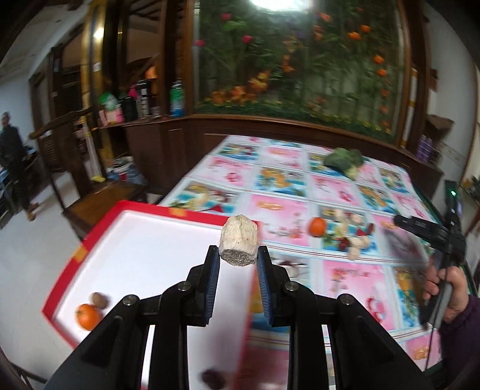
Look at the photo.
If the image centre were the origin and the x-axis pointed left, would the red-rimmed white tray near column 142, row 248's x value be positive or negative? positive
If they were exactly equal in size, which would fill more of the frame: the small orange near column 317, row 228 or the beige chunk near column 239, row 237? the beige chunk
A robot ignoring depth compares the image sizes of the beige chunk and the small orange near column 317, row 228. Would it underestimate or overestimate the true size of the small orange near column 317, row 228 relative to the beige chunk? underestimate
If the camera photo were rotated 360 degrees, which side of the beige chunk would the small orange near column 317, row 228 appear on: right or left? right
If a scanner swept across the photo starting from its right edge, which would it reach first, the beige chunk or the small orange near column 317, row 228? the small orange
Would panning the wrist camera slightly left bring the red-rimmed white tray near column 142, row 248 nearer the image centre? yes
